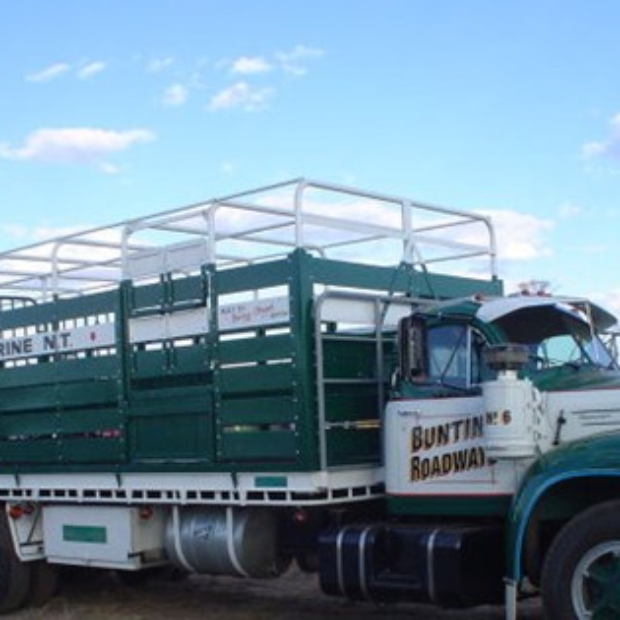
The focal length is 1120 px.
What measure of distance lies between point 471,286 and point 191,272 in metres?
2.40

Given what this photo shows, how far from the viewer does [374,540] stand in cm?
782

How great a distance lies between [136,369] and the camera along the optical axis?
9.31m

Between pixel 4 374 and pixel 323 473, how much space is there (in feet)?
13.4

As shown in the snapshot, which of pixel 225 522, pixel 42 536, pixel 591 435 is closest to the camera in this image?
pixel 591 435

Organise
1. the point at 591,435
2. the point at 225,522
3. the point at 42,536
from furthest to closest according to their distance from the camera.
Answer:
the point at 42,536 > the point at 225,522 > the point at 591,435

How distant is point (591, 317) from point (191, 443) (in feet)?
10.5

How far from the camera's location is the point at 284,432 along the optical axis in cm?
795

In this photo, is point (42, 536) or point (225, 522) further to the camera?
point (42, 536)

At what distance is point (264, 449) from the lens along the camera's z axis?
26.5 ft

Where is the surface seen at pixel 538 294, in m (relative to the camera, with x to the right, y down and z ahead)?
(1.67, -0.11, 8.21)

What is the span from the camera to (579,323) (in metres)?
8.16

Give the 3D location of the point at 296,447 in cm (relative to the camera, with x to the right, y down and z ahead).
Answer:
(-10, 97, 784)

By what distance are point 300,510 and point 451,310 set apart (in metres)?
2.02

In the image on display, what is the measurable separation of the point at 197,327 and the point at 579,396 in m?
3.02

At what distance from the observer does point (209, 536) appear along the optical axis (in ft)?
29.1

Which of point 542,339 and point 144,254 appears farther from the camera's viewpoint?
point 144,254

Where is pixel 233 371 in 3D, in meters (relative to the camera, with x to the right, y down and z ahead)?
(-0.58, 0.46, 8.41)

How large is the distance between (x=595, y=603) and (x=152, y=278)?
14.7 ft

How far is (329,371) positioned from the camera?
8106 mm

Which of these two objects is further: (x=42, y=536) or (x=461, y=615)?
(x=42, y=536)

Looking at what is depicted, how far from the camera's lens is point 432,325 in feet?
26.0

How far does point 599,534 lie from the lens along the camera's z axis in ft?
21.4
